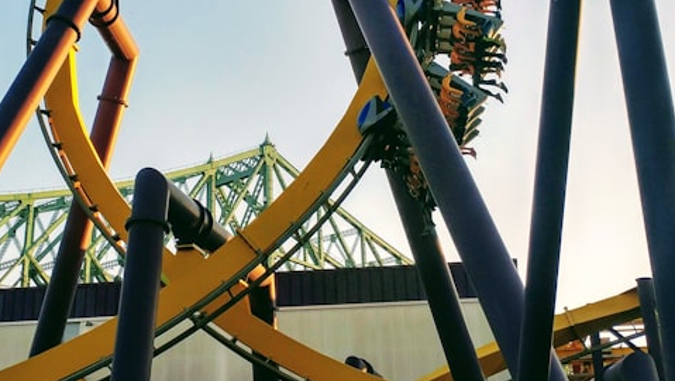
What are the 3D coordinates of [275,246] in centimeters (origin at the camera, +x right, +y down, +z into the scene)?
(-64, 56, 915)

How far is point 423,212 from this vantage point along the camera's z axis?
1065cm

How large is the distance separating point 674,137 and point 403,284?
1743cm

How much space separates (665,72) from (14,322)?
20874 millimetres

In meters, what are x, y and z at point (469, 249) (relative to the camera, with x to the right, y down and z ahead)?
(0.80, 0.35, 5.66)

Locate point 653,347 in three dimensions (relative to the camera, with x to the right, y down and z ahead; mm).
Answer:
(4108, 2034, 12525)

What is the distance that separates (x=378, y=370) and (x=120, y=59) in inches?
459

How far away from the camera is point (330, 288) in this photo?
22.0 meters

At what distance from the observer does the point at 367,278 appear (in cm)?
2198

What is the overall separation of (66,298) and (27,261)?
48124 mm

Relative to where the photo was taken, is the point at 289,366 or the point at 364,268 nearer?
the point at 289,366

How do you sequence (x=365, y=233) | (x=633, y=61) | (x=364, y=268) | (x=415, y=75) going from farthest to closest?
(x=365, y=233) → (x=364, y=268) → (x=415, y=75) → (x=633, y=61)

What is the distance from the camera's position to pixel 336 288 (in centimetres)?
2203

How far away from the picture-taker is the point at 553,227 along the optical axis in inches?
213

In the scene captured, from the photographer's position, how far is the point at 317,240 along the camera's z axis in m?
54.4

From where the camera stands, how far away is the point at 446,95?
973 cm

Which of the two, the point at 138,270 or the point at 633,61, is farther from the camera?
the point at 138,270

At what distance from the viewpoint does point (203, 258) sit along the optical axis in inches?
395

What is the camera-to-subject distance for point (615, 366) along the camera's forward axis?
827 centimetres

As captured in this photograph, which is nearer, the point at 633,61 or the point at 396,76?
the point at 633,61

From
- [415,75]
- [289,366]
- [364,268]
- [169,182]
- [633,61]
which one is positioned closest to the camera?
[633,61]

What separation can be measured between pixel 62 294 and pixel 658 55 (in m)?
8.11

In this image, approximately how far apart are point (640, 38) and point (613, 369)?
4.42 m
